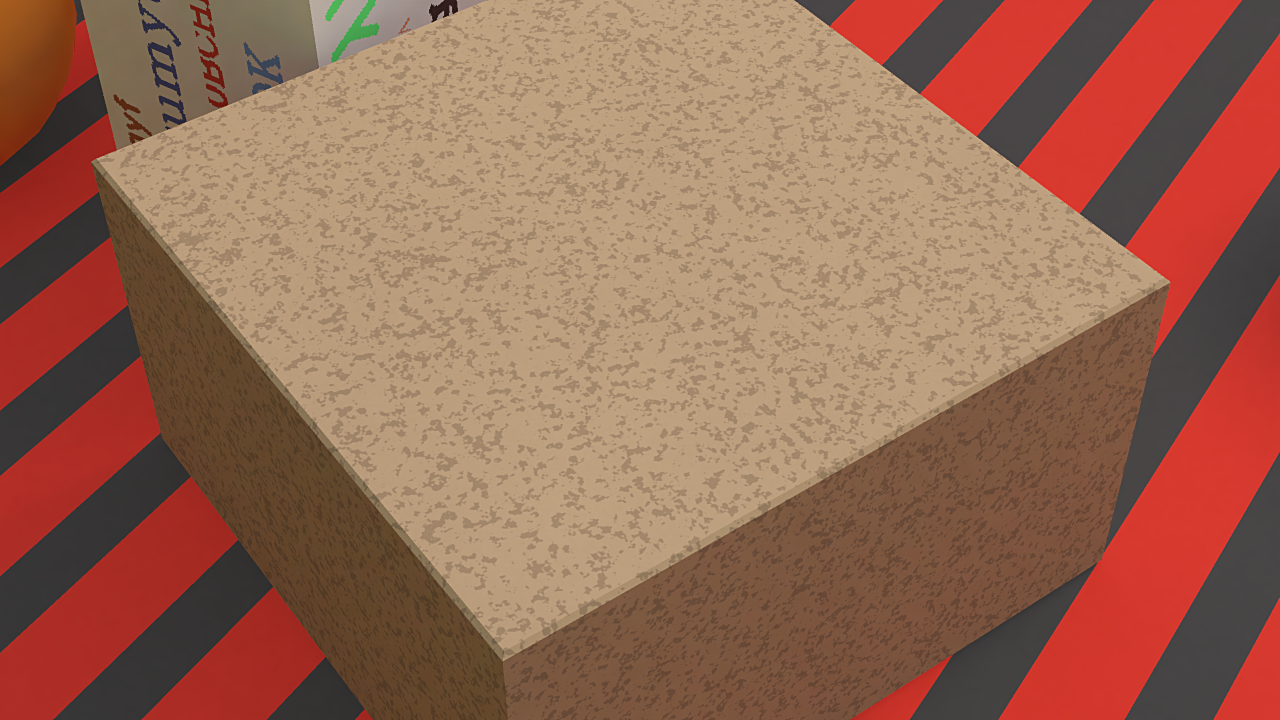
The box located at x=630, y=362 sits 30.9 centimeters from the camera.
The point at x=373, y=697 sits 34.0 centimeters from the camera.
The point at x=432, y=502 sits 28.9 centimeters from the camera.
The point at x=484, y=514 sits 28.7 centimeters from the camera.
